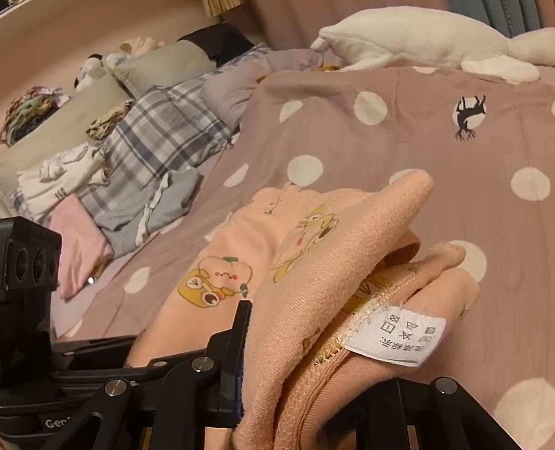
> What's the depth to the spot at (329, 365)? Reply in plain English.
Maybe 68 mm.
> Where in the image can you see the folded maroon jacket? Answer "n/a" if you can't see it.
n/a
> How far does the spot at (343, 309) lie from the point of view of this shot? Reply in plain English.
Depth: 76 mm.
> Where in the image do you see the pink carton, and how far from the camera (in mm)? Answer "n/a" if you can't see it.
n/a
> How far away does the grey pillow at (167, 64) sit from the point where this was shot? Reply in plain English. Answer "n/a" if you can't see it.
That's 1094 mm.
> Give a pixel on a dusty pink quilt, and its distance along the optical axis in mm. Answer "n/a" if you can't see it.
(444, 158), 418 mm
